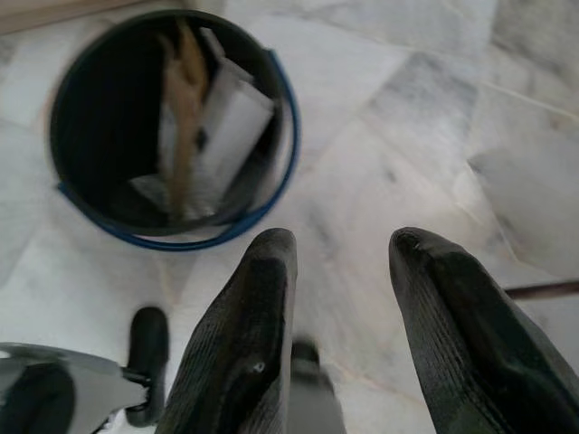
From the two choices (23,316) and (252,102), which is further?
(23,316)

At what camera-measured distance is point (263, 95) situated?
52.0cm

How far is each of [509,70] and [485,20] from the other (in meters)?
0.115

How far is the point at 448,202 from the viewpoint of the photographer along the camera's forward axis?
27.39 inches

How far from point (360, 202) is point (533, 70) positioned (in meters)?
0.442

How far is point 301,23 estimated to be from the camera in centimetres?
73.3

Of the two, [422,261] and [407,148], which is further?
[407,148]

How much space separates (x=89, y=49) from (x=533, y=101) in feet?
2.556

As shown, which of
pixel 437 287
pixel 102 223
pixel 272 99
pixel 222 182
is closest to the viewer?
pixel 437 287

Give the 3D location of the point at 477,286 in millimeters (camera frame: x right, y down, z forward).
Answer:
(34, 13, 66)

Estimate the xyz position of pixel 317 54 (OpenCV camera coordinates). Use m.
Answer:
(0.059, -0.312, 0.726)

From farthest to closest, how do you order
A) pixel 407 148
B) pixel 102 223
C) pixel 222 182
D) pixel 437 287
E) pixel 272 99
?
pixel 407 148 > pixel 222 182 > pixel 272 99 > pixel 102 223 > pixel 437 287

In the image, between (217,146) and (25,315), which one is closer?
(217,146)

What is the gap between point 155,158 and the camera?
2.038 feet

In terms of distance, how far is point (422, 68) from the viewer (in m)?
0.724

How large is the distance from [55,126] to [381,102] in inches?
21.63

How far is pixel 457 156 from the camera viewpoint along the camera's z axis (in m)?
0.706

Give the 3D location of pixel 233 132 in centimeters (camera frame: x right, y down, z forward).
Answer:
(-8.2, -12.0, 55.2)

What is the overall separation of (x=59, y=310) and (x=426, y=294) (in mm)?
769

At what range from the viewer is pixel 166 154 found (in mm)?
585

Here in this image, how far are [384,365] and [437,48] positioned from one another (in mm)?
619

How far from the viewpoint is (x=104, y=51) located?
0.488 metres

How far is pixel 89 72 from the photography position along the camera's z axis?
47.7 cm
